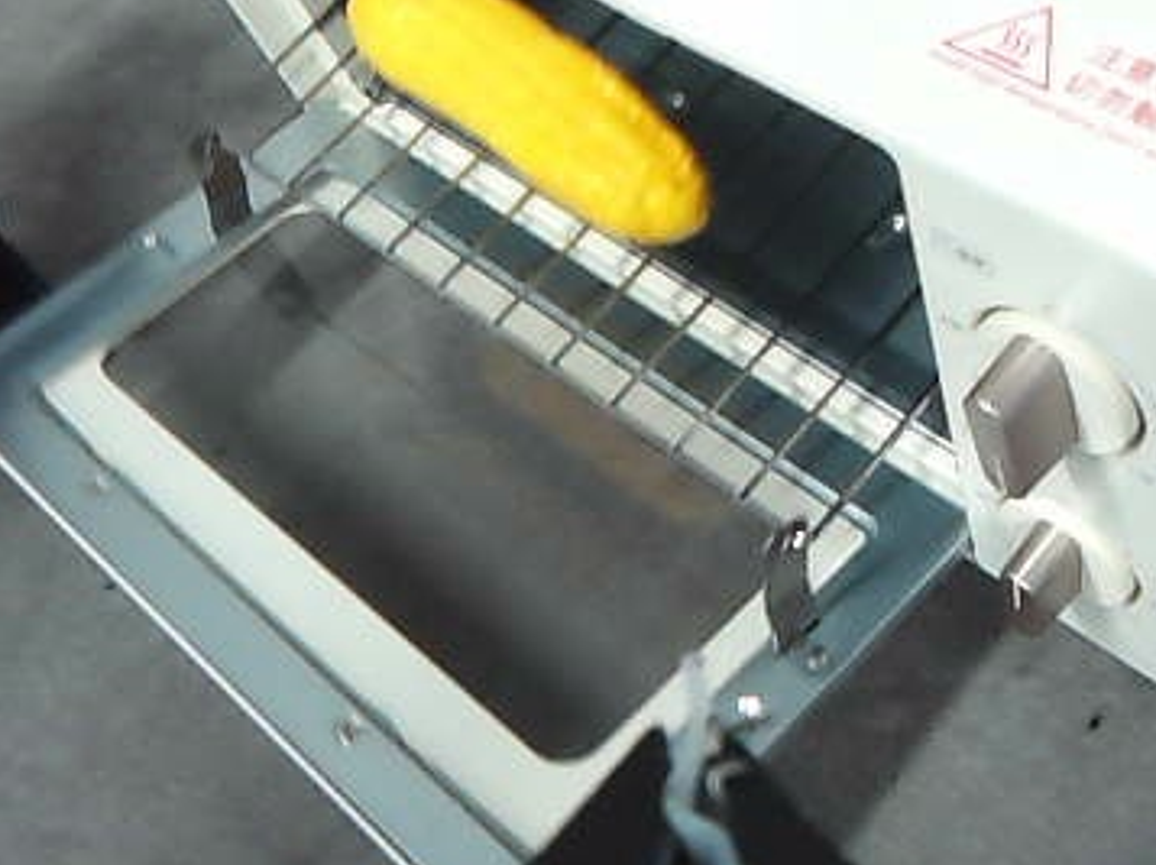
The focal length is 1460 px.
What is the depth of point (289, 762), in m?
0.45
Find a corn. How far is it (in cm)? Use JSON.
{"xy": [522, 92], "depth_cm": 37.7}
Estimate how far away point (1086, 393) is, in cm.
26.1
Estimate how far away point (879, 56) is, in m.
0.25
